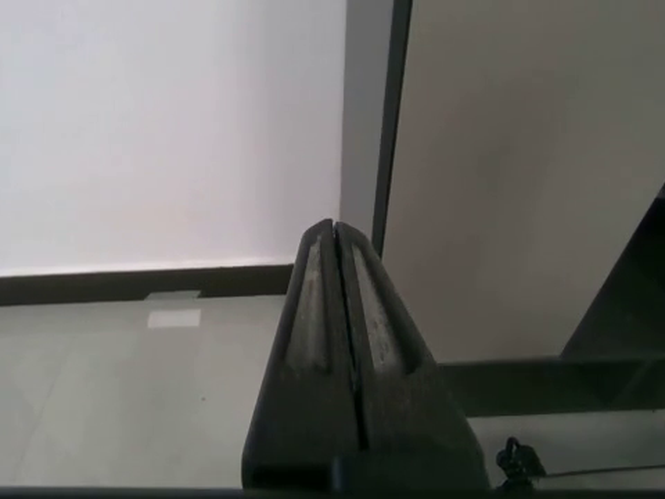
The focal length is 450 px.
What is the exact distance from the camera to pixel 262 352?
0.419 metres

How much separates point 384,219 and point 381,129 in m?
0.047

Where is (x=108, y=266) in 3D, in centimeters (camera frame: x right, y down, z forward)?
(-22.3, 1.7, 43.4)

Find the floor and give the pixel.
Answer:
(64, 388)

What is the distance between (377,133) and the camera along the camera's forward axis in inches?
8.03

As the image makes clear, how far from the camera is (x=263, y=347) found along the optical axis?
0.422 metres

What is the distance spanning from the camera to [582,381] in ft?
1.240

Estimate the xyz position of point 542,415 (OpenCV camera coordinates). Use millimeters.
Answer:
(171, 136, 379)

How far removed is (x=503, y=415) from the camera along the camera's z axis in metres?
0.377

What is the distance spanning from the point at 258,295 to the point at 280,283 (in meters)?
0.028

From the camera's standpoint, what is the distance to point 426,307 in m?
0.273

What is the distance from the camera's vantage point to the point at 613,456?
0.357 m

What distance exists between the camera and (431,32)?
167 millimetres
